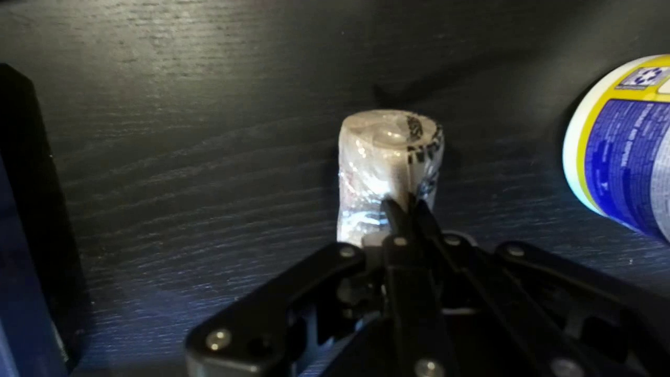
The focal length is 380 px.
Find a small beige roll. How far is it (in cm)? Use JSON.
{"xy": [391, 139], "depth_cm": 16.7}
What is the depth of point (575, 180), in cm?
24.3
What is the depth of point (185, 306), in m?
0.266
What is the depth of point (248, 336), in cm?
8.6
